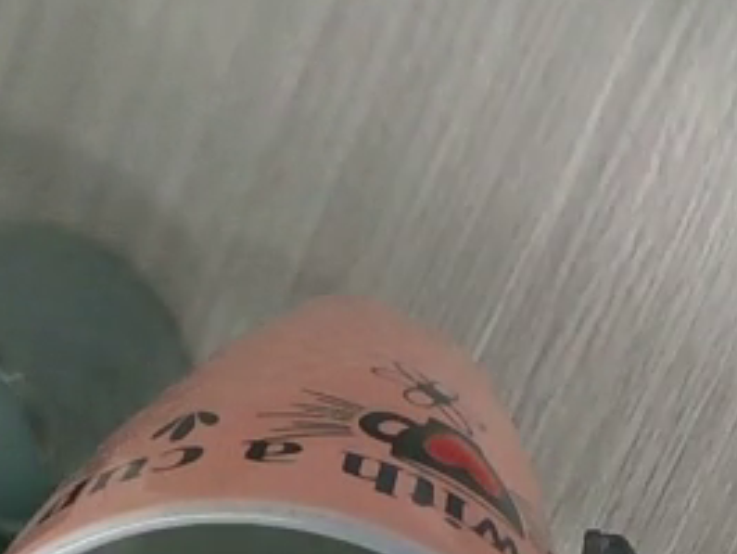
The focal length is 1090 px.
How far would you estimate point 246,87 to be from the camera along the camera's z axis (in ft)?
0.928

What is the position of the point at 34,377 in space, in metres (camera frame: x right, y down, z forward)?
(-0.060, 0.019, 0.214)

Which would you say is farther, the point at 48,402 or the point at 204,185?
the point at 204,185

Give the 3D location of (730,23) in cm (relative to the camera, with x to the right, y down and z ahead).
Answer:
(8.7, -6.2, 26.2)

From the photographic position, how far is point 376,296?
11.16 inches

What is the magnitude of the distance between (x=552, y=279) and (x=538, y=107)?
0.042m

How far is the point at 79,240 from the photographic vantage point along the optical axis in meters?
0.289

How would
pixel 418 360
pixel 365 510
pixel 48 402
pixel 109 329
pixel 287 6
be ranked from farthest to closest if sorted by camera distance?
pixel 287 6 → pixel 109 329 → pixel 48 402 → pixel 418 360 → pixel 365 510

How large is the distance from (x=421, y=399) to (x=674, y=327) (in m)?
0.150

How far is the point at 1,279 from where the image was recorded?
0.231 metres

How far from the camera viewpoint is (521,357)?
0.279 metres

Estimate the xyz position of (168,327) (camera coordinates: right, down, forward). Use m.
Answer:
(-0.049, 0.013, 0.289)

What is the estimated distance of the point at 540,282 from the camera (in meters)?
0.276

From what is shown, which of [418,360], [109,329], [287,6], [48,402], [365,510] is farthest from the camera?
[287,6]

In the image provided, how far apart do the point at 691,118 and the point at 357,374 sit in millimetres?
156

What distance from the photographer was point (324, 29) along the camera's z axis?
278mm

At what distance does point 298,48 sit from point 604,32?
0.074m

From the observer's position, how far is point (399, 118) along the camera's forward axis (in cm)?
27.8

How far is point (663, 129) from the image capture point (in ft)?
0.877

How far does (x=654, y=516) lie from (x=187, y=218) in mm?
142

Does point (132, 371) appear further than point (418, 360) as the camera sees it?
Yes

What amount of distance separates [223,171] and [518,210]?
0.241 ft

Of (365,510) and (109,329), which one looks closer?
(365,510)
